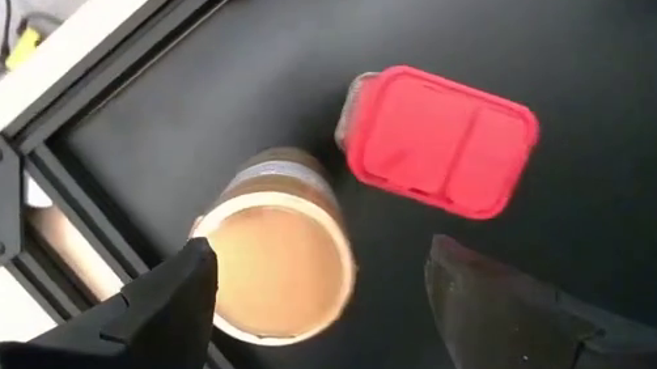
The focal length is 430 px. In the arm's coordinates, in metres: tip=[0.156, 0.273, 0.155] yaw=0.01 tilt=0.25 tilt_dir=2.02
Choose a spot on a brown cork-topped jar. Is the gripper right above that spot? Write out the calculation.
Brown cork-topped jar: at (278, 261)
Spot straight below the gripper: (323, 225)
Error right in the picture ≈ -0.017 m
Error up in the picture ≈ -0.014 m
Picture right, in the arm's axes = (cos(yaw), sin(yaw)) = (cos(0.01), sin(0.01)) = (1.000, 0.010)
Picture up, in the arm's axes = (-sin(yaw), cos(yaw)) = (-0.010, 1.000)
Move = error right × picture right + error up × picture up = -0.017 × (1.000, 0.010) + (-0.014) × (-0.010, 1.000) = (-0.017, -0.014) m
New position = tip + move = (0.156, 0.273) + (-0.017, -0.014) = (0.139, 0.259) m
Length of the move = √((-0.017)² + (-0.014)²) = 0.022 m
Lined up (within 0.02 m)? 0.022 ≥ 0.02, so no
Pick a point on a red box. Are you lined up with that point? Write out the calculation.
Red box: at (441, 143)
Spot straight below the gripper: (323, 225)
Error right in the picture ≈ 0.047 m
Error up in the picture ≈ 0.029 m
Picture right, in the arm's axes = (cos(yaw), sin(yaw)) = (cos(0.01), sin(0.01)) = (1.000, 0.010)
Picture up, in the arm's axes = (-sin(yaw), cos(yaw)) = (-0.010, 1.000)
Move = error right × picture right + error up × picture up = 0.047 × (1.000, 0.010) + 0.029 × (-0.010, 1.000) = (0.047, 0.029) m
New position = tip + move = (0.156, 0.273) + (0.047, 0.029) = (0.203, 0.302) m
Length of the move = √(0.047² + 0.029²) = 0.055 m
Lined up (within 0.02 m)? 0.055 ≥ 0.02, so no
